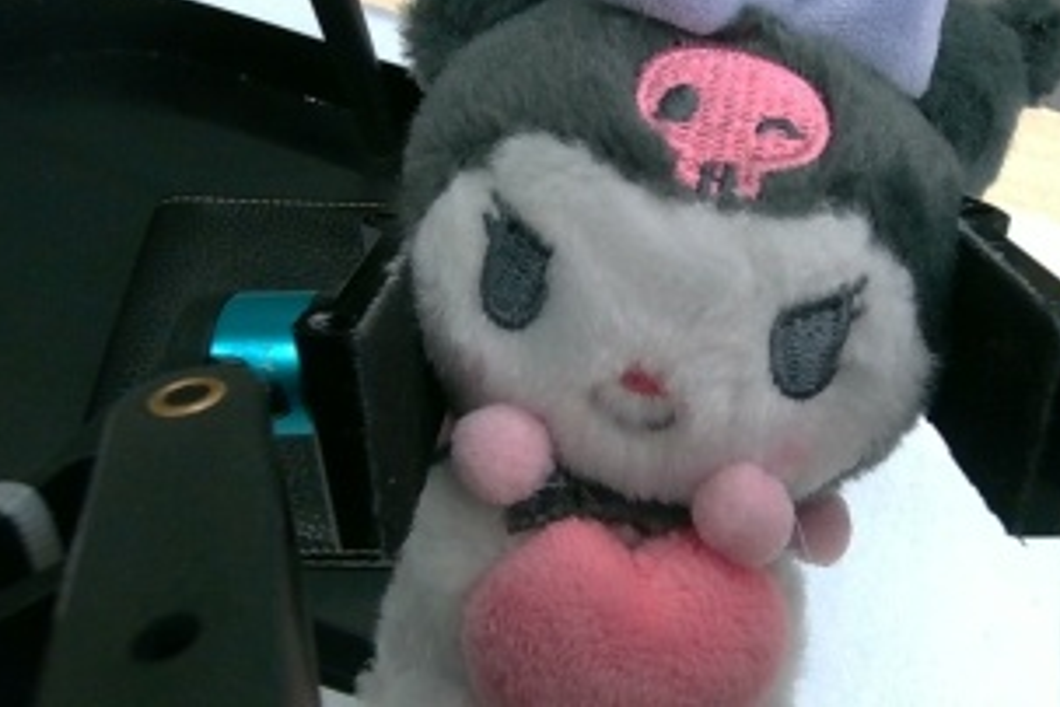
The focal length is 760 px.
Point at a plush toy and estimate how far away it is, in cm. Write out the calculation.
Location: (725, 103)
Opposite edges: (401, 269), (942, 306)
Size in pixels = √((942 − 401)² + (306 − 269)²) = 542 px
Actual size ≈ 6.6 cm
Distance = focal length × actual size ÷ size in pixels = 760 × 6.6 ÷ 542 = 9.3 cm
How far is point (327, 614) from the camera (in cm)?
17.0
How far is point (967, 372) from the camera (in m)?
0.096
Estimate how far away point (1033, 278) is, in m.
0.086
